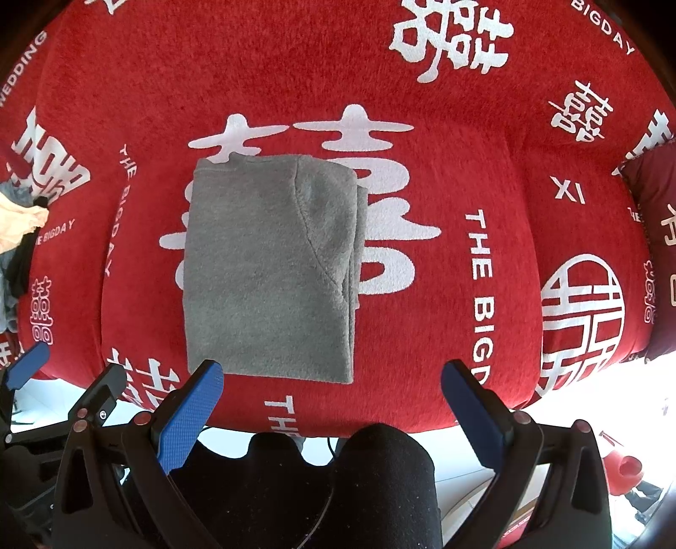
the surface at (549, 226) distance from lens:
34.3cm.
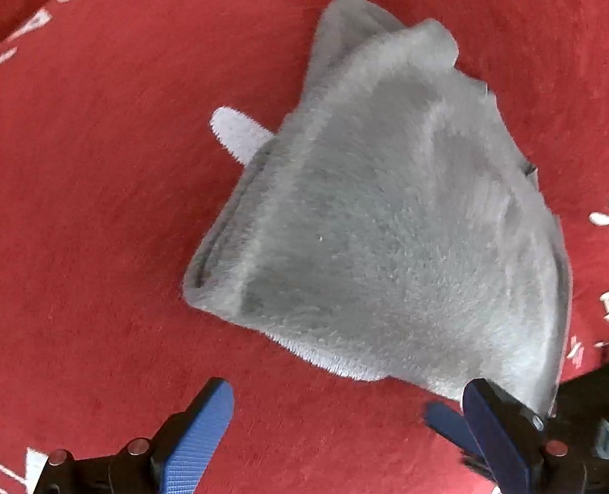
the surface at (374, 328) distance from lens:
15.9cm.
